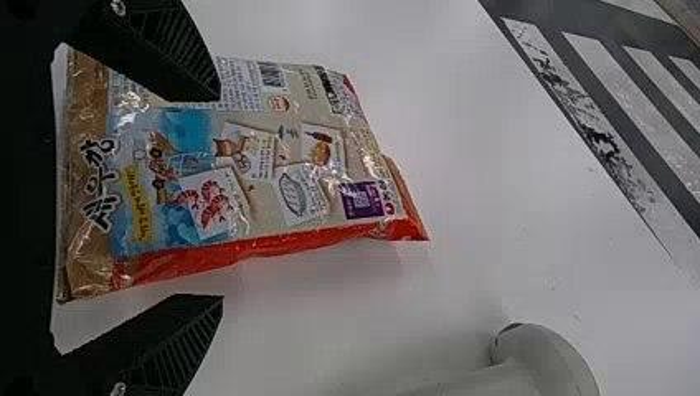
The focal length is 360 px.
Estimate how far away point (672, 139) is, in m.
2.66
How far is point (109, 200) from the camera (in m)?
0.18
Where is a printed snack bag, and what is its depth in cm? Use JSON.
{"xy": [210, 185], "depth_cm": 20.3}
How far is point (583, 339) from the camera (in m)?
0.31
